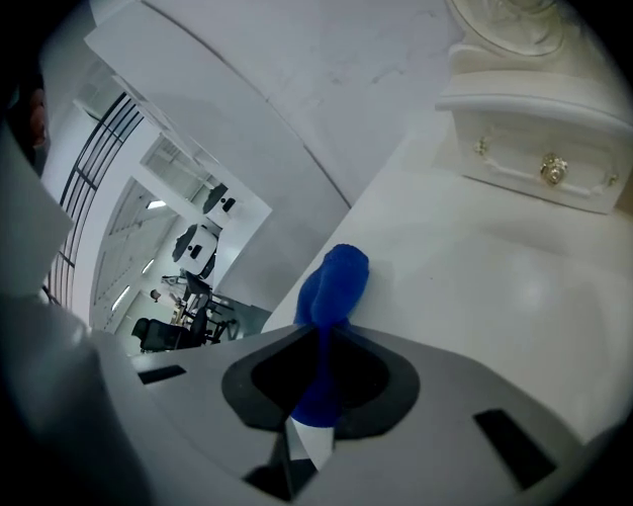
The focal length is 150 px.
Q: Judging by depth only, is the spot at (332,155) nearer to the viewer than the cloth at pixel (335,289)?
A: Nope
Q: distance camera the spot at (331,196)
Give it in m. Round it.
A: It's 0.62 m away.
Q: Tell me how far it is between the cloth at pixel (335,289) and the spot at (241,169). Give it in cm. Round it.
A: 49 cm
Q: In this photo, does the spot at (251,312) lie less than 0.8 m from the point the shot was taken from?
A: Nope
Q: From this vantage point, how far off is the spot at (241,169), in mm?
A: Somewhere near 416 mm.
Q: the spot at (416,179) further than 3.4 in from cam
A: Yep
